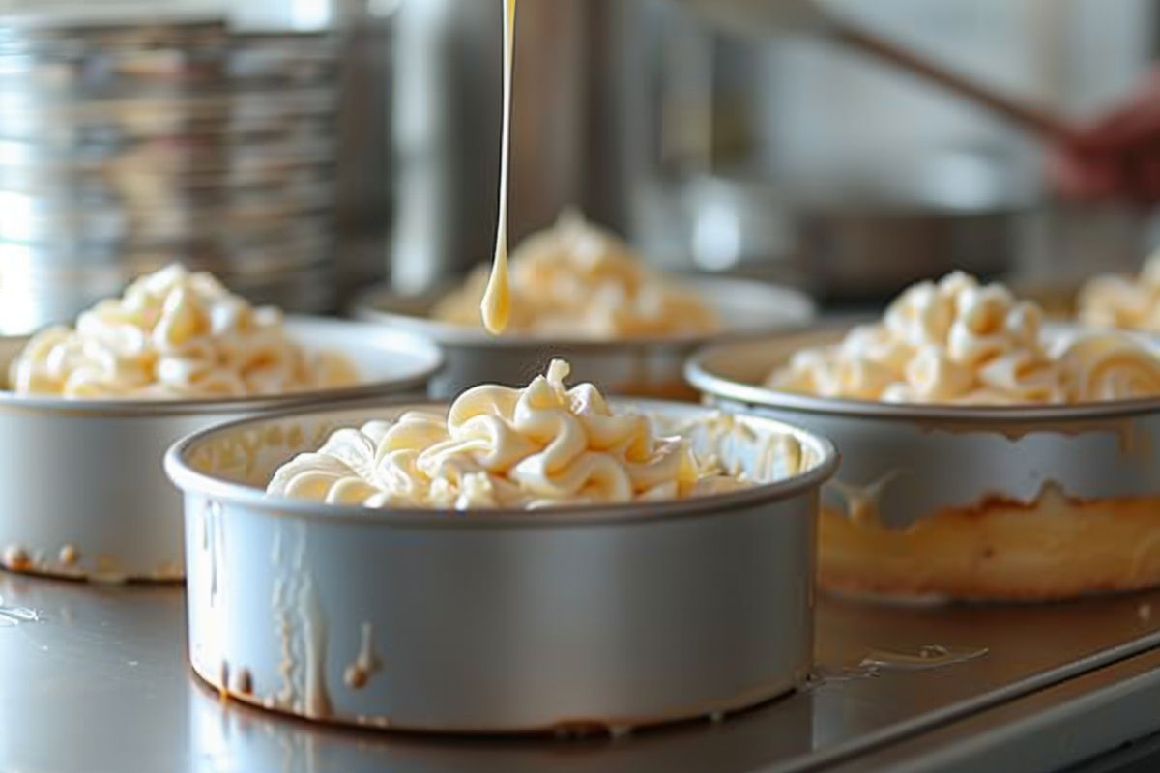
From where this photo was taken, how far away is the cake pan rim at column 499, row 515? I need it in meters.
0.840 m
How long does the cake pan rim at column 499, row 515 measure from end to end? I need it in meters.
0.183 m
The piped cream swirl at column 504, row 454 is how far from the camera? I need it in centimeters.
88.3 cm
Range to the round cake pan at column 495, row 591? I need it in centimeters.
84.6 cm
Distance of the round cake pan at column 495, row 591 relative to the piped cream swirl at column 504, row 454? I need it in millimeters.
52 mm
